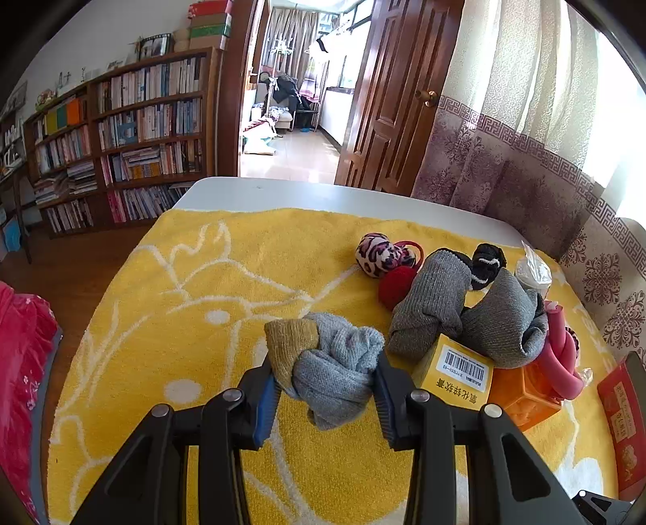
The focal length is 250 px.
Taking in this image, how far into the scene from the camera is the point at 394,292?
0.21m

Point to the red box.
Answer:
(624, 424)

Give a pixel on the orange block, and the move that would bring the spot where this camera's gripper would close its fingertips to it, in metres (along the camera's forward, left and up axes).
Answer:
(525,392), offset (-0.016, -0.133, -0.037)

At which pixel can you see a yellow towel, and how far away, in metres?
[202,291], 0.202 metres

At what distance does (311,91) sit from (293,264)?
4270mm

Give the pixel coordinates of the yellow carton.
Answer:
(456, 372)

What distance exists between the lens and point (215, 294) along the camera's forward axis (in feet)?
0.67

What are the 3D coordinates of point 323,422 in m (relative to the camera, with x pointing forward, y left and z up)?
(0.097, 0.002, -0.060)

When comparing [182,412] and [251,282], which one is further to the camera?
[251,282]

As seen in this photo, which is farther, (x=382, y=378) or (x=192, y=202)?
(x=192, y=202)

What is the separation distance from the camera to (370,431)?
0.463 feet

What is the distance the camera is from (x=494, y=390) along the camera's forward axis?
5.82 inches

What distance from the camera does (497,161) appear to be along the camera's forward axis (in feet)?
1.55

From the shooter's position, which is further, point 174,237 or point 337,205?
point 337,205

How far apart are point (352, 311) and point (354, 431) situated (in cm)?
10.4

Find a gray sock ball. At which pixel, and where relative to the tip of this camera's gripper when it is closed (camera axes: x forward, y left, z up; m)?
[331,364], offset (-0.038, -0.002, 0.004)

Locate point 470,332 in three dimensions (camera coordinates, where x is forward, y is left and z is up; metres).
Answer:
(0.149, -0.098, -0.033)

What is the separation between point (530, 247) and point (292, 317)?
0.61m

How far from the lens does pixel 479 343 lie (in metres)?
0.14

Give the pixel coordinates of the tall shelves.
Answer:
(121, 133)

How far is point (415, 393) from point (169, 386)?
0.501ft

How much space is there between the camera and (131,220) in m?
1.25

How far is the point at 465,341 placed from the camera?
0.15 metres
